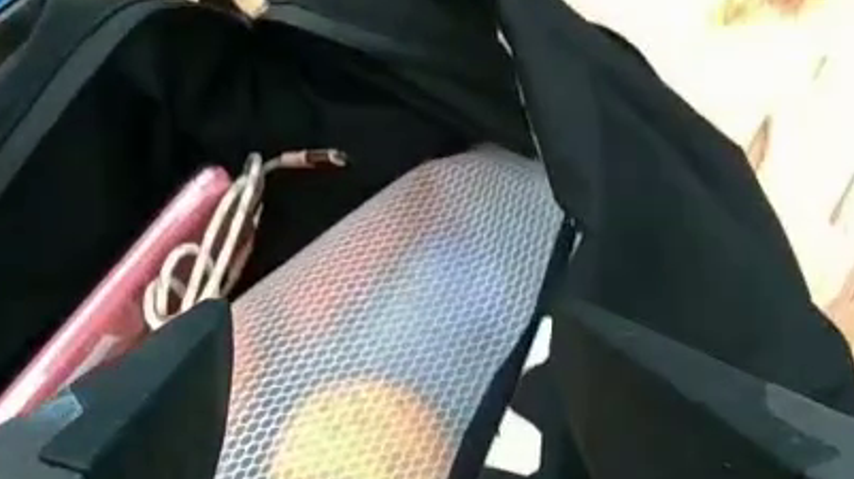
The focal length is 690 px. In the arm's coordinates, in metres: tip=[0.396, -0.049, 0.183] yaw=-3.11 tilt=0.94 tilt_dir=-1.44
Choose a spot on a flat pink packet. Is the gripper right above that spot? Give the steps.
Flat pink packet: pixel (128, 311)
Going straight down, the gripper lands at: (420, 475)
Error right in the image ≈ -0.101 m
Error up in the image ≈ 0.062 m
Image right, in the arm's axes = (cos(yaw), sin(yaw)) = (cos(-3.11), sin(-3.11)) = (-1.000, -0.032)
Image up, in the arm's axes = (-sin(yaw), cos(yaw)) = (0.032, -1.000)
Move = error right * image right + error up * image up = -0.101 * (-1.000, -0.032) + 0.062 * (0.032, -1.000) = (0.103, -0.059) m
New position = tip + move = (0.396, -0.049) + (0.103, -0.059) = (0.499, -0.108) m
Distance to move = sqrt(0.103^2 + (-0.059)^2) = 0.119 m
Lined up (within 0.02 m)? 0.119 >= 0.02, so no
